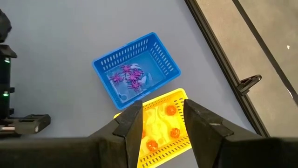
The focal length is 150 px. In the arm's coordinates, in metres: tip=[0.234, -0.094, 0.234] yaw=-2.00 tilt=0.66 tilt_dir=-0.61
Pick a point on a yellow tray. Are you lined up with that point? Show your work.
Yellow tray: at (161, 128)
Where the gripper would land if lowered straight down: (137, 122)
Offset right in the image ~ 0.052 m
Offset up in the image ~ -0.013 m
Image right, in the arm's axes = (cos(yaw), sin(yaw)) = (cos(-2.00), sin(-2.00)) = (-0.416, -0.909)
Image up, in the arm's axes = (-sin(yaw), cos(yaw)) = (0.909, -0.416)
Move = offset right * image right + offset up * image up = 0.052 * (-0.416, -0.909) + (-0.013) * (0.909, -0.416) = (-0.033, -0.042) m
Goal = tip + move = (0.234, -0.094) + (-0.033, -0.042) = (0.201, -0.136) m
Distance to move = sqrt((-0.033)**2 + (-0.042)**2) = 0.053 m
Lined up (within 0.02 m)? 0.053 >= 0.02, so no
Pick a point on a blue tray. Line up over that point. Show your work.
Blue tray: at (135, 74)
Where the gripper would land if lowered straight down: (137, 122)
Offset right in the image ~ -0.009 m
Offset up in the image ~ 0.108 m
Image right, in the arm's axes = (cos(yaw), sin(yaw)) = (cos(-2.00), sin(-2.00)) = (-0.416, -0.909)
Image up, in the arm's axes = (-sin(yaw), cos(yaw)) = (0.909, -0.416)
Move = offset right * image right + offset up * image up = -0.009 * (-0.416, -0.909) + 0.108 * (0.909, -0.416) = (0.102, -0.037) m
Goal = tip + move = (0.234, -0.094) + (0.102, -0.037) = (0.336, -0.131) m
Distance to move = sqrt(0.102**2 + (-0.037)**2) = 0.109 m
Already lined up (within 0.02 m)? 0.109 >= 0.02, so no
